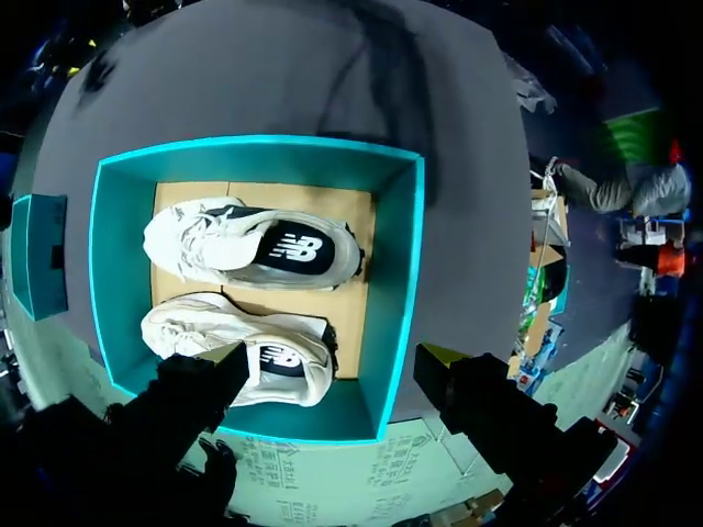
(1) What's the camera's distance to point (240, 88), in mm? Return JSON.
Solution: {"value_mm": 279}
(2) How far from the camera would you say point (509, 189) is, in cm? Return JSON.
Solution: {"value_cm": 33.8}
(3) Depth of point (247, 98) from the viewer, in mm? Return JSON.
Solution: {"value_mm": 283}
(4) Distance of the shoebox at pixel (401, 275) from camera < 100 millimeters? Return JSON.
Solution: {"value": false}
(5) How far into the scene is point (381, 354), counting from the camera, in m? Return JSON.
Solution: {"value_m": 0.234}
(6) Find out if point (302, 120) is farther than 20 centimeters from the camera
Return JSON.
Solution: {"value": true}
